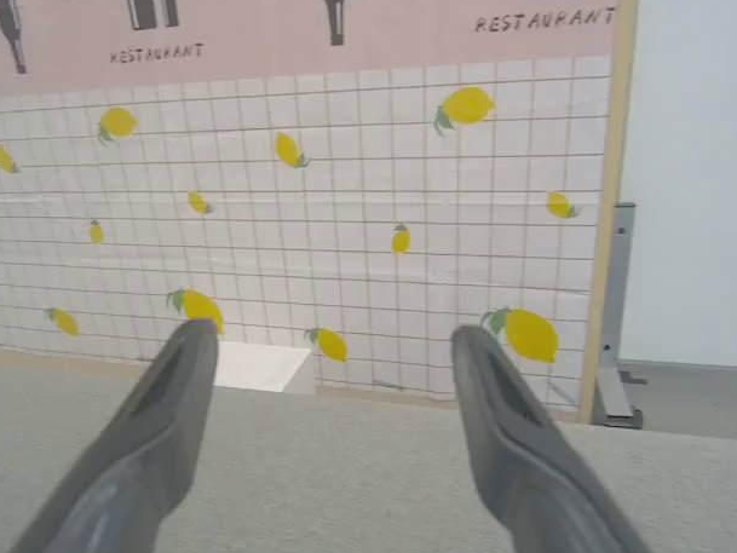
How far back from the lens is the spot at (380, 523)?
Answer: 37.3 cm or so.
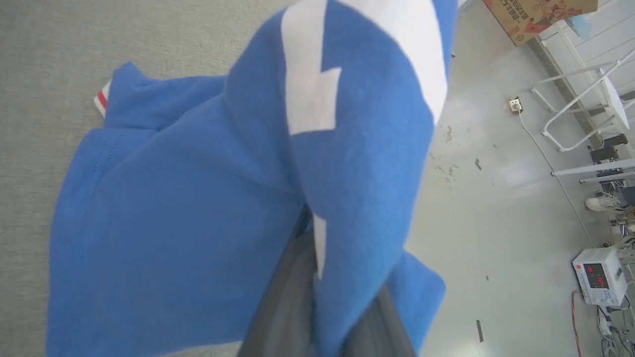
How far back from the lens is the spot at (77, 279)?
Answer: 12.8 cm or so.
